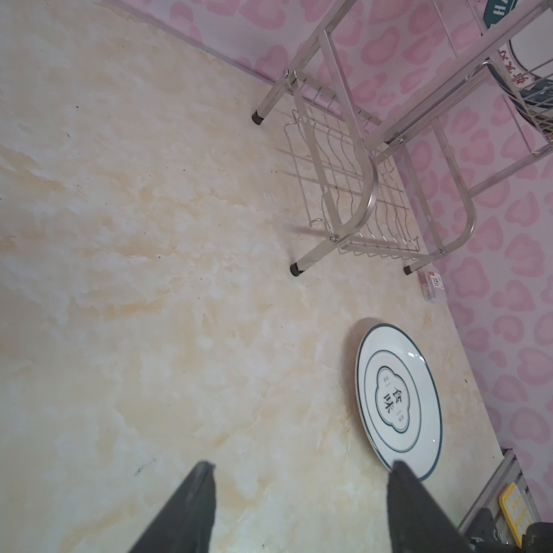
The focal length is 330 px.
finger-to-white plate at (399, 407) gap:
43.5 cm
